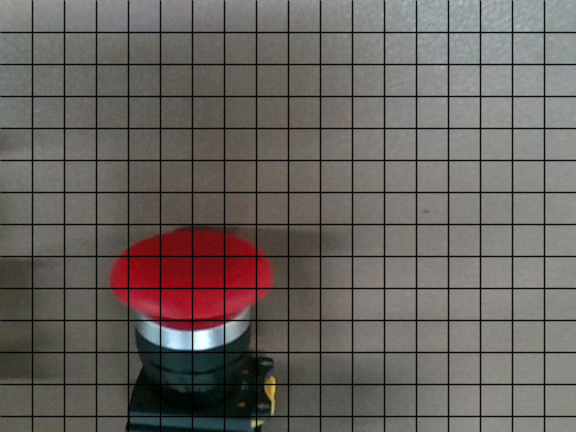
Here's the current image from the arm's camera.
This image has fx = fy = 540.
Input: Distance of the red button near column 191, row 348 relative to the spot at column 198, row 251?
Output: around 2.4cm
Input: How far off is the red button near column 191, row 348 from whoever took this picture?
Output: around 12.5cm
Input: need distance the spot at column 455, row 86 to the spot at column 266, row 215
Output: around 5.6cm
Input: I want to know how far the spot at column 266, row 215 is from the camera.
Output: around 14.5cm
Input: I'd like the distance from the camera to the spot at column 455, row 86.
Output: around 13.5cm
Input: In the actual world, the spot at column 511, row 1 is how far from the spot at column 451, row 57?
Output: around 1.7cm
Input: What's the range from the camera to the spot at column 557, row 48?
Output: around 13.2cm
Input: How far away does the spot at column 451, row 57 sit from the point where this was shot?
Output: around 13.2cm
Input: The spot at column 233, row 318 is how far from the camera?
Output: around 12.7cm
